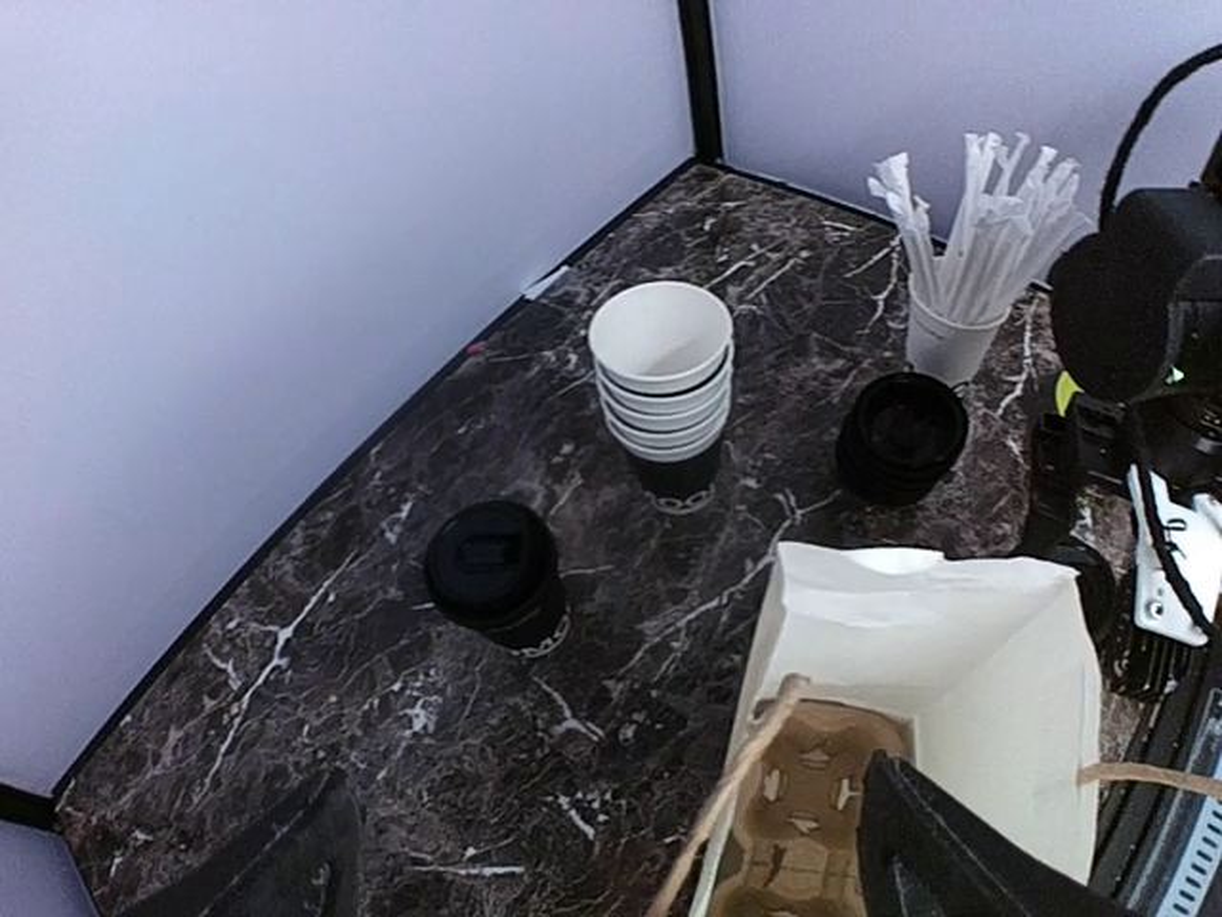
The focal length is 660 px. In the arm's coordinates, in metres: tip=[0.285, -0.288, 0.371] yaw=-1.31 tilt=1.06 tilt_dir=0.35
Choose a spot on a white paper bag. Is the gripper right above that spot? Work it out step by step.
White paper bag: pixel (974, 650)
Where the gripper would land: (699, 856)
Offset right in the image ≈ 0.138 m
Offset up in the image ≈ 0.068 m
Image right, in the arm's axes = (cos(yaw), sin(yaw)) = (cos(-1.31), sin(-1.31)) = (0.258, -0.966)
Image up, in the arm's axes = (-sin(yaw), cos(yaw)) = (0.966, 0.258)
Move = offset right × image right + offset up × image up = 0.138 × (0.258, -0.966) + 0.068 × (0.966, 0.258) = (0.101, -0.116) m
New position = tip + move = (0.285, -0.288) + (0.101, -0.116) = (0.386, -0.404) m
Distance to move = √(0.101² + (-0.116)²) = 0.154 m
Lined up (within 0.02 m)? 0.154 ≥ 0.02, so no
